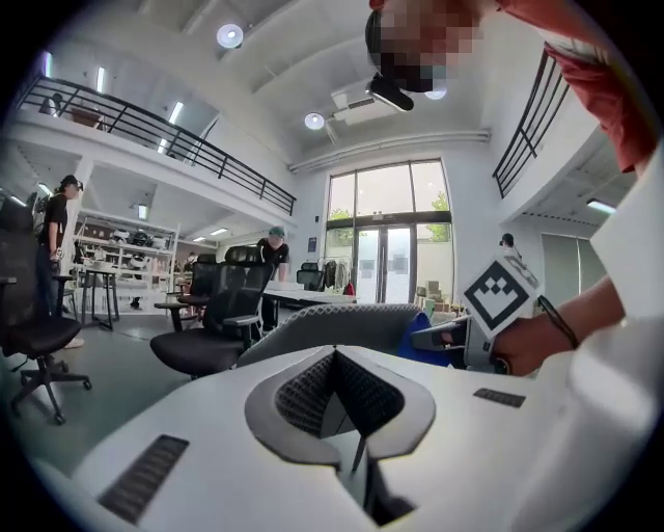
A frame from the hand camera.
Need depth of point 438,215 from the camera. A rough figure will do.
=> That's 364 centimeters.
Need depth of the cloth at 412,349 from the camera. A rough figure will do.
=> That's 23 centimeters.
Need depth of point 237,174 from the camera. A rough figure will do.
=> That's 337 centimeters.
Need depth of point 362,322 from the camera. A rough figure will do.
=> That's 24 centimeters.
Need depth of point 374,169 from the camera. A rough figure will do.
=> That's 459 centimeters.
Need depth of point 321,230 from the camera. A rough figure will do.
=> That's 486 centimeters.
